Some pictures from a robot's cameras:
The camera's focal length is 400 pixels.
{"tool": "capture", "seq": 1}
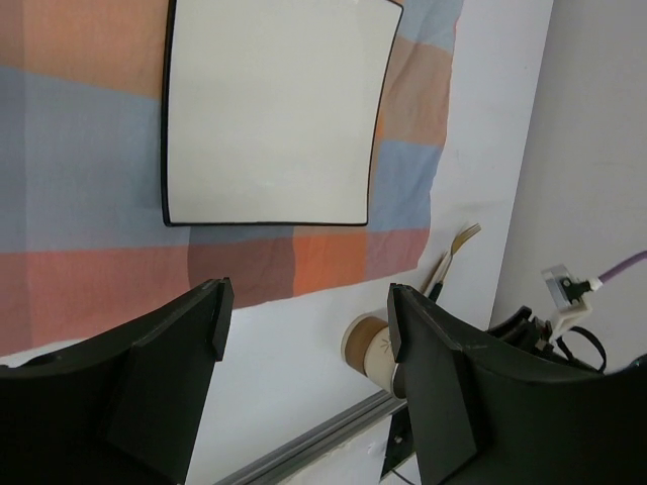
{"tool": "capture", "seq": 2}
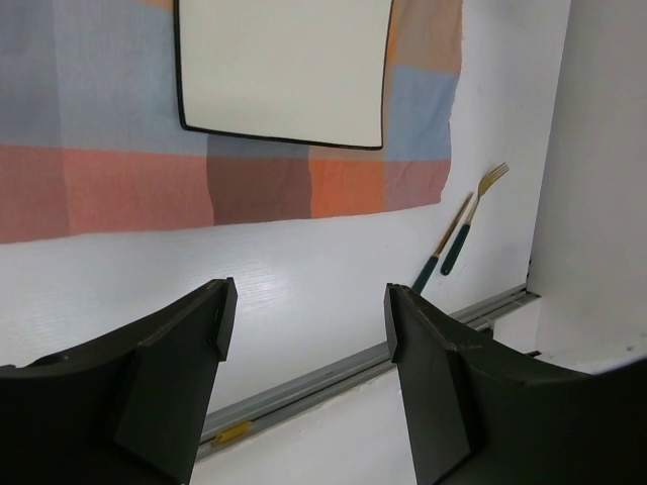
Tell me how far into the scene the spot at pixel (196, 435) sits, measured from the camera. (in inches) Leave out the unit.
4.6
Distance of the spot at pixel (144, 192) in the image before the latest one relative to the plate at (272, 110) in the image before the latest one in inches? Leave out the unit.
4.8
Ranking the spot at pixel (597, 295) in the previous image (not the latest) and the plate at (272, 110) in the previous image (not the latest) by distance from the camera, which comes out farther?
spot at pixel (597, 295) in the previous image (not the latest)
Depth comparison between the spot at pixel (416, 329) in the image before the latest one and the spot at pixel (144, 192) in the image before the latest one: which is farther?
spot at pixel (144, 192) in the image before the latest one
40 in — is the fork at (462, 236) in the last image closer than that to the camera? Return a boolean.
True
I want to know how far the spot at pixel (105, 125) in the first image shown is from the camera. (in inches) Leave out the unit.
9.6
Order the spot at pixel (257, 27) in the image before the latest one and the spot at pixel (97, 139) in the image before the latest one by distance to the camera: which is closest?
spot at pixel (97, 139) in the image before the latest one
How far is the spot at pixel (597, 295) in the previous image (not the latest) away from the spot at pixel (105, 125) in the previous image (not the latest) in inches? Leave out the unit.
31.6
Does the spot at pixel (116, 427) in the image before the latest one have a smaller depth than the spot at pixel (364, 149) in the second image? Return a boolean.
True
